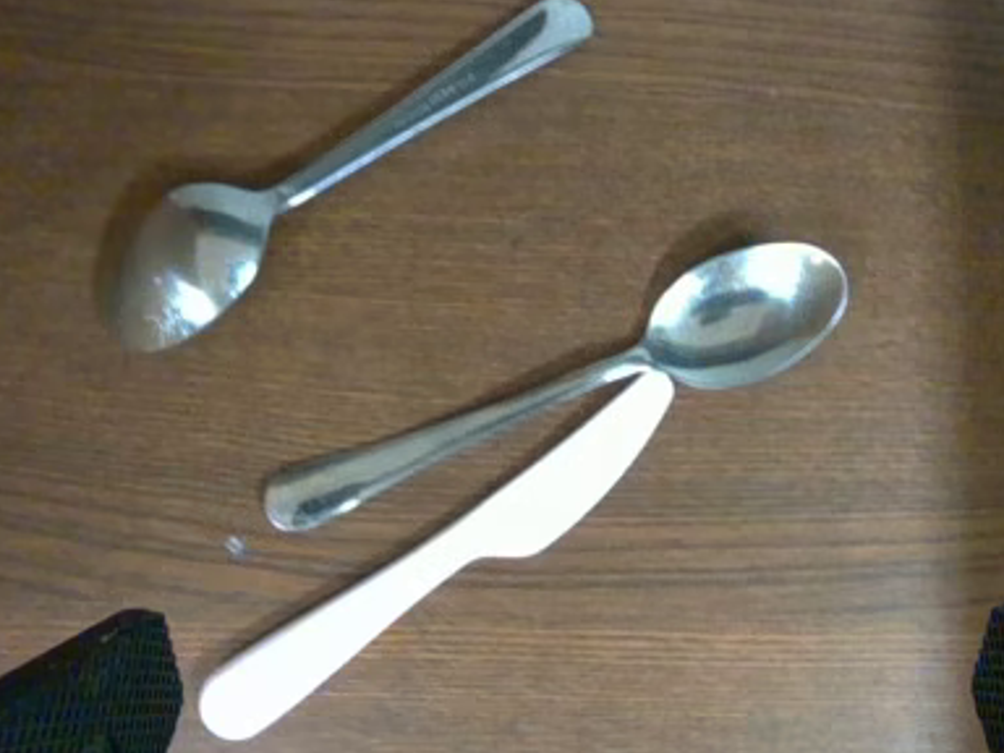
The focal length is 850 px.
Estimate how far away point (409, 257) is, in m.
0.28
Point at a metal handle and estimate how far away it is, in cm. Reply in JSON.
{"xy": [547, 27], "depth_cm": 28.7}
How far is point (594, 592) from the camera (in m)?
0.27
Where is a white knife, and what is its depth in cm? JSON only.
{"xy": [275, 673], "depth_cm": 25.9}
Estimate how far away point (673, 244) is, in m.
0.28
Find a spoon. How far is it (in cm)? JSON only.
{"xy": [200, 244], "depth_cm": 26.0}
